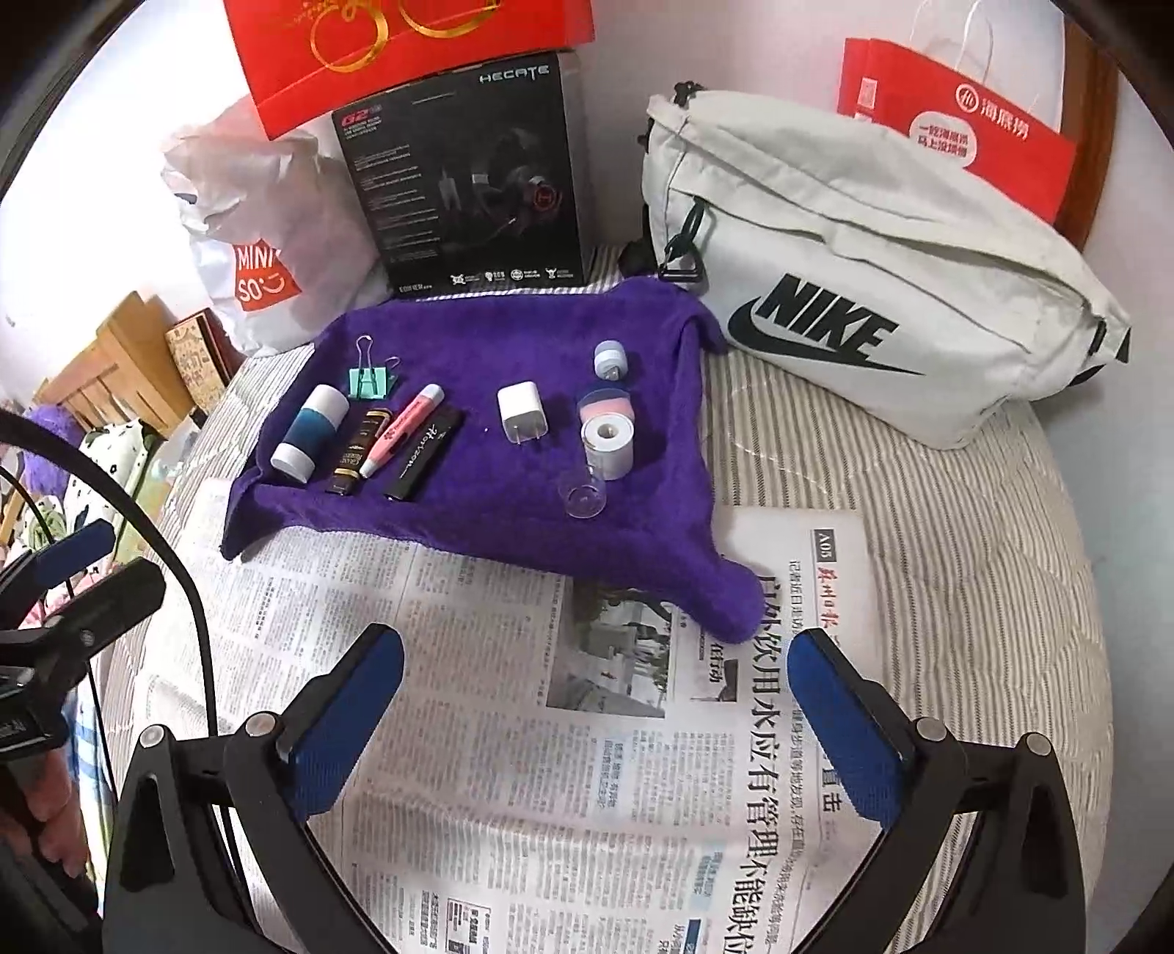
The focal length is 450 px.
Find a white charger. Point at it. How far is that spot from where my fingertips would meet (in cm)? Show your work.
Where the fingertips would meet: pixel (600, 624), depth ≈ 12.9 cm
White charger: pixel (523, 419), depth ≈ 28.5 cm
Forward = object depth - fingertip depth = 28.5 - 12.9 = 15.6 cm
Right of the fingertips ≈ -4.8 cm
Down from the fingertips ≈ -8.8 cm
Distance = sqrt(forward^2 + right^2 + down^2) = sqrt(15.6^2 + (-4.8)^2 + (-8.8)^2) = 18.5 cm
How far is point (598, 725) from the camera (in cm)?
20.7
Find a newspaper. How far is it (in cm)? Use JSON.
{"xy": [577, 773], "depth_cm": 19.3}
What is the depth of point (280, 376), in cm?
39.4
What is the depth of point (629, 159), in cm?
35.9
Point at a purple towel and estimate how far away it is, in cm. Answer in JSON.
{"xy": [491, 501], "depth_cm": 27.9}
